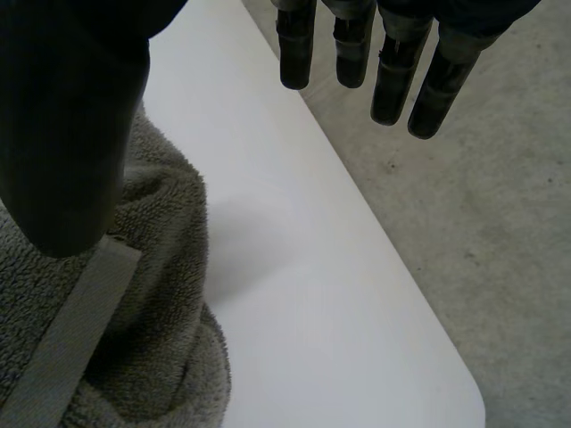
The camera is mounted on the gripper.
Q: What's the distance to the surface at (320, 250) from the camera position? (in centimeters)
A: About 47.2 cm from the camera.
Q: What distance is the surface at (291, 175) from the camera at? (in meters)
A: I'd say 0.507 m.
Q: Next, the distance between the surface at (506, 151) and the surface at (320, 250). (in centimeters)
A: My estimate is 33.8 cm.
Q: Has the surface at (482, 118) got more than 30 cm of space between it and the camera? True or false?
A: True
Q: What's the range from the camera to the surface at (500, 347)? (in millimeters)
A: 595 mm, roughly.
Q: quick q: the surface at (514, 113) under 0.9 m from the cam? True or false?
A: True
